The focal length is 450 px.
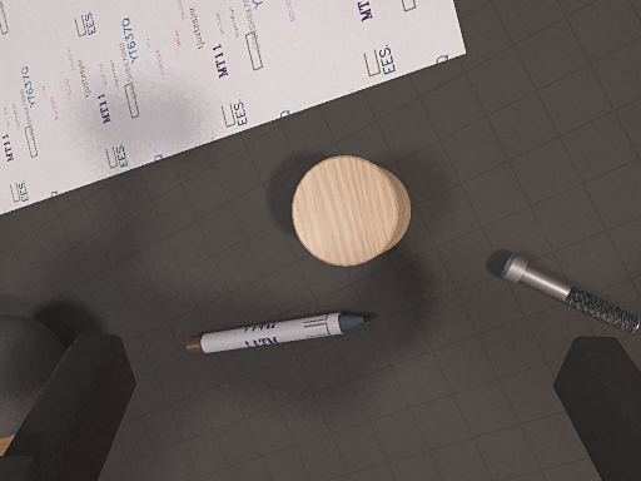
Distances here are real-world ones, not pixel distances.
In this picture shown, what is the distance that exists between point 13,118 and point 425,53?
249mm

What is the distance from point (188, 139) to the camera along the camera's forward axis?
242 mm

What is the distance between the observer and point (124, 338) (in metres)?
0.264

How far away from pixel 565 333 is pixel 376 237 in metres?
0.095

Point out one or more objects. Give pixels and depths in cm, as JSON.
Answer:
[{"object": "pen", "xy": [274, 332], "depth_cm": 22.3}, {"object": "cylinder", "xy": [349, 211], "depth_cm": 17.4}, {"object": "bolt", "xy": [567, 293], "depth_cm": 18.2}]

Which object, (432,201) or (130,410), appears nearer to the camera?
(432,201)

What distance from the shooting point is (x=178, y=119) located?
0.798 ft

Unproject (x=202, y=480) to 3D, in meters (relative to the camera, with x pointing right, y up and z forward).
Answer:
(-0.067, -0.135, 0.254)

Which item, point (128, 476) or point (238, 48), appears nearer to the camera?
point (238, 48)

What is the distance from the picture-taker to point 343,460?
22.8cm

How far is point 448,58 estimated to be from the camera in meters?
0.199

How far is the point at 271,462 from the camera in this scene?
24.0 cm

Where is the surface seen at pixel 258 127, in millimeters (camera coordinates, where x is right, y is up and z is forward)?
(-32, 58, 230)

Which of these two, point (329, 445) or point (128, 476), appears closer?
point (329, 445)

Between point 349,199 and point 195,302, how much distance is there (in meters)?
0.120

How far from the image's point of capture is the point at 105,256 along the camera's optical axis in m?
0.265

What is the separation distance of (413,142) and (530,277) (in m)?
0.077

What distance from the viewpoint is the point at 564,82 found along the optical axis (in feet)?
0.612
